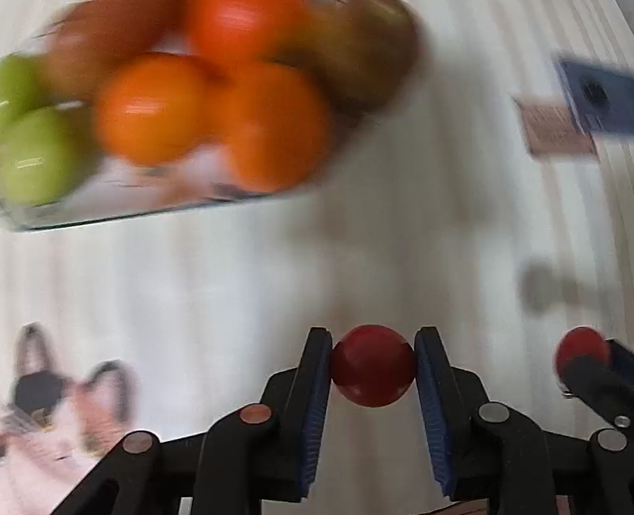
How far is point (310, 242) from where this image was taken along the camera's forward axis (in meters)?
0.24

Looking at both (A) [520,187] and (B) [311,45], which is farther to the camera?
(A) [520,187]

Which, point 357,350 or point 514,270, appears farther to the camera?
point 514,270

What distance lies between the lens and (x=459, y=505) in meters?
0.23

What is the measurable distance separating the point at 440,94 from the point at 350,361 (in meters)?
0.22

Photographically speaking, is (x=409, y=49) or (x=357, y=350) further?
(x=409, y=49)

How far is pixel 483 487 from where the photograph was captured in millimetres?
64

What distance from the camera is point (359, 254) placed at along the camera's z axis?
23.9 cm

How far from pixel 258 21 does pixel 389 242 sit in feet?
0.49

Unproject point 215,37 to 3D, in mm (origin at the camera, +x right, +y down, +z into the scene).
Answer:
(-57, -112, 178)

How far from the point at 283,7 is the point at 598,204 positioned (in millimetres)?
275

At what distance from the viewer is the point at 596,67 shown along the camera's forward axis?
0.890ft

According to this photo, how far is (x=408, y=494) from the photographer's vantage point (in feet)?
0.74

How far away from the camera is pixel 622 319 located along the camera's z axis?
0.25 m

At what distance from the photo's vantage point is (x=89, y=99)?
187mm

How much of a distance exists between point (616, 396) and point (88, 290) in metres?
0.30

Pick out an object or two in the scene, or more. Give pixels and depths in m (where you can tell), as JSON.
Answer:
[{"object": "glass bowl", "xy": [65, 216]}, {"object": "blue box", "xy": [618, 101], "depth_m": 0.266}, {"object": "small red fruit", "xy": [372, 374], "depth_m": 0.115}, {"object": "brown card", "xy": [557, 130], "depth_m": 0.261}]

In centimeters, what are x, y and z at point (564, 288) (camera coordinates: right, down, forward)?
(18.0, 2.5, 24.8)
